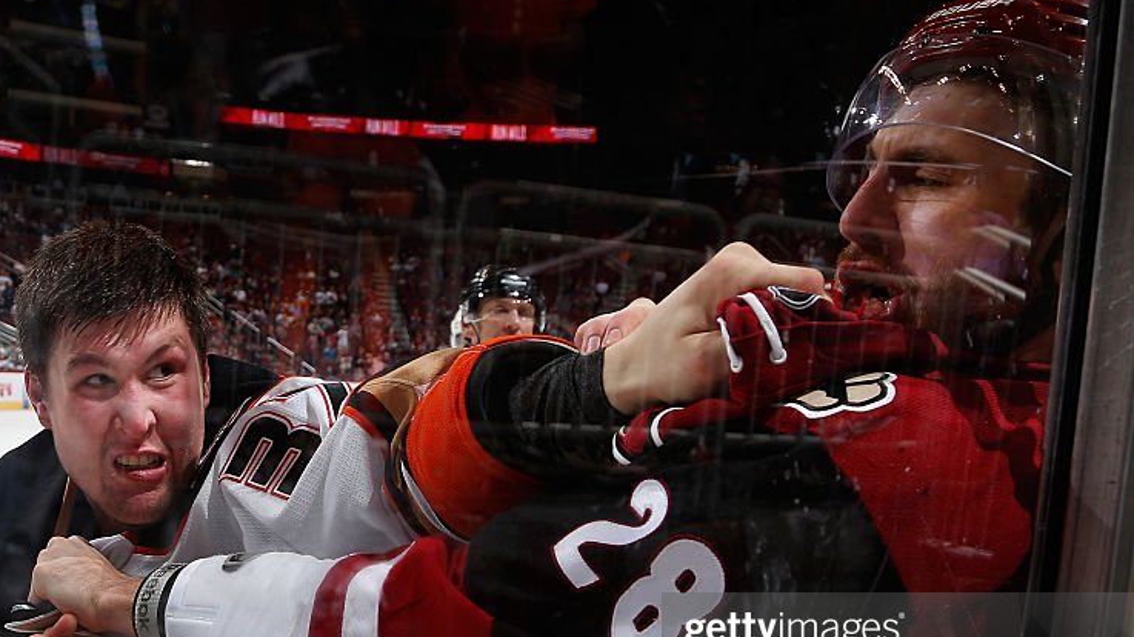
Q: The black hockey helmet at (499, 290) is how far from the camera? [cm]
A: 346.2 cm.
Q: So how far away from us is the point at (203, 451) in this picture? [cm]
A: 385.0 cm.
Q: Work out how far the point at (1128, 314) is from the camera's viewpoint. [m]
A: 3.019 m.
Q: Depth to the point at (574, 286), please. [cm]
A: 338.4 cm.
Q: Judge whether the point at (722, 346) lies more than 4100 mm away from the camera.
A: Nope.
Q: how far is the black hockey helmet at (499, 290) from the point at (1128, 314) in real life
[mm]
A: 1546 mm.
